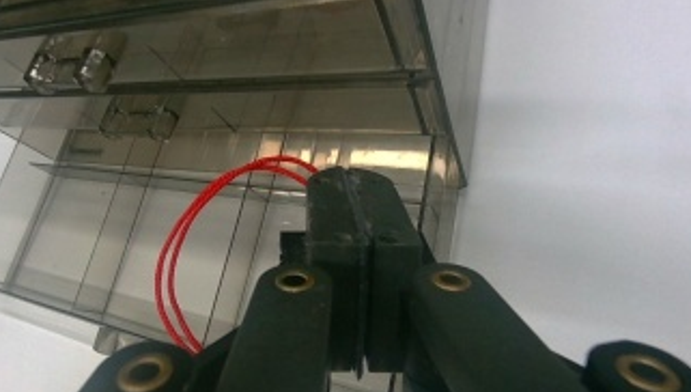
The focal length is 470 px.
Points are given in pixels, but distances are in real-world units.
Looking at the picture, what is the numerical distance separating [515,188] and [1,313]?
25.7cm

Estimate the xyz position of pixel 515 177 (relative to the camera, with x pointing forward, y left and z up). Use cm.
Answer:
(17.4, -6.1, 0.7)

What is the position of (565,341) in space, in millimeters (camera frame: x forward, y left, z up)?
(150, -67, -44)

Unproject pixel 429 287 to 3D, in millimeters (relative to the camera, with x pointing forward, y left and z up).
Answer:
(71, -12, -14)

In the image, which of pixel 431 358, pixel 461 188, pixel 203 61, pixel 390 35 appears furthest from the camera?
pixel 461 188

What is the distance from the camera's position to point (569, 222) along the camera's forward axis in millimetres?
162

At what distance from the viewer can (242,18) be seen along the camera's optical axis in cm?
11.0

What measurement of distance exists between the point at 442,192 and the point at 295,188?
64 mm

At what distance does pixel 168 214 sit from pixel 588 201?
175mm

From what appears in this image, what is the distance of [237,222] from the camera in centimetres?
20.4

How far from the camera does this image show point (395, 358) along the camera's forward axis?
77mm

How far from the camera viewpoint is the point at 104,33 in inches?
5.02

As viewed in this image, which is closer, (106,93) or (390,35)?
(390,35)

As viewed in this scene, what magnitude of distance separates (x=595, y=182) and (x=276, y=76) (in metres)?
0.11

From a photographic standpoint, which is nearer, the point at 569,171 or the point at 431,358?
the point at 431,358

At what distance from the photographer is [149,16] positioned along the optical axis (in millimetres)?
116

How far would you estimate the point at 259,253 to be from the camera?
194 millimetres

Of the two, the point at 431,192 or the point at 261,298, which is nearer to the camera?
the point at 261,298

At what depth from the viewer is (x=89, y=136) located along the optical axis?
257mm

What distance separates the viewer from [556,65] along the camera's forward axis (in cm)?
18.5

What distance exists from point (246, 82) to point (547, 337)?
0.398 feet

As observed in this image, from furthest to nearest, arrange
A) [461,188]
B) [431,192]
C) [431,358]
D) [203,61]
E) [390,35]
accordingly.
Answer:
1. [461,188]
2. [431,192]
3. [203,61]
4. [390,35]
5. [431,358]

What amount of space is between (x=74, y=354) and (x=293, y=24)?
189mm
